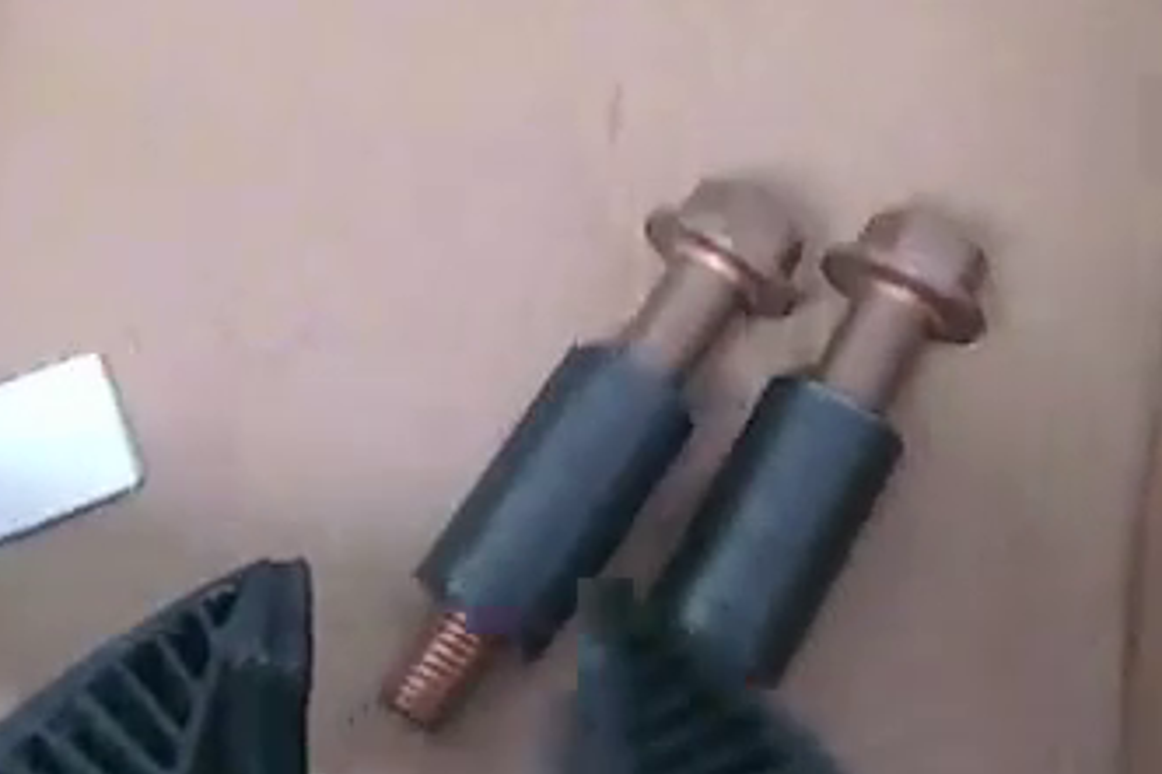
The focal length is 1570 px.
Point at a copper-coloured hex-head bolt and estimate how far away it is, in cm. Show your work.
Position in the image: (911, 274)
Edge pixels: (824, 356), (971, 243)
Span in the image = sqrt((971 - 824)^2 + (356 - 243)^2) = 185 px
Physical span ≈ 2.2 cm
Distance = focal length * physical span / span in the image = 1570 * 2.2 / 185 = 18.7 cm
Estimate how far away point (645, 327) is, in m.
0.197
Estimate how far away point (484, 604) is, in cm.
18.3
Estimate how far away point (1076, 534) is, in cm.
20.0
